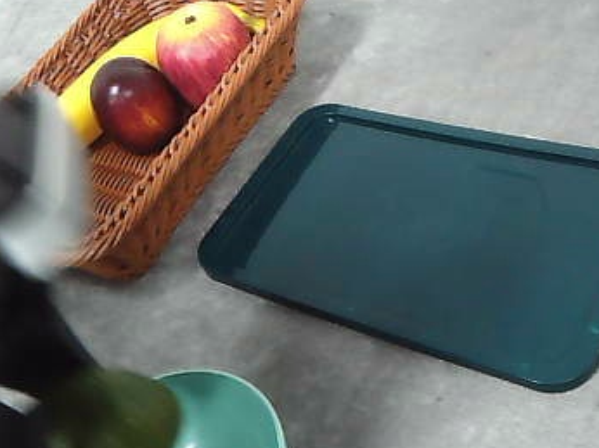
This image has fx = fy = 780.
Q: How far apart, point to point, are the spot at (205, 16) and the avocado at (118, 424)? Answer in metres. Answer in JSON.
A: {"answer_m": 0.347}
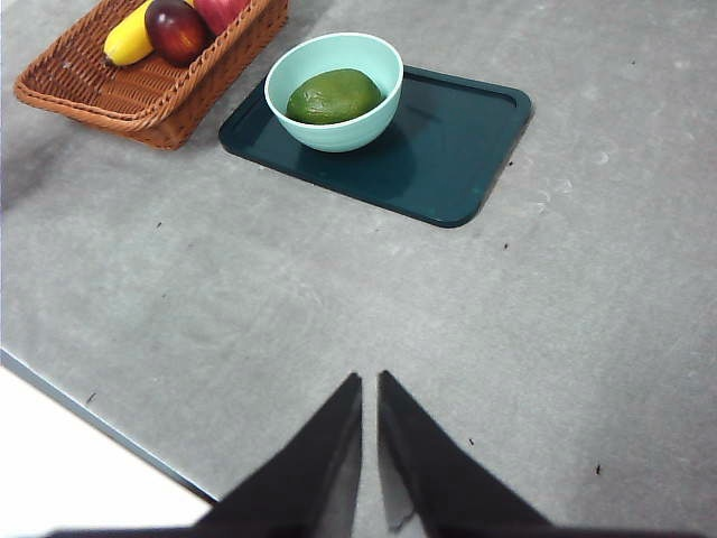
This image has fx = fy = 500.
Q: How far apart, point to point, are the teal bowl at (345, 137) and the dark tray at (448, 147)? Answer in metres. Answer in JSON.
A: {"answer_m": 0.094}
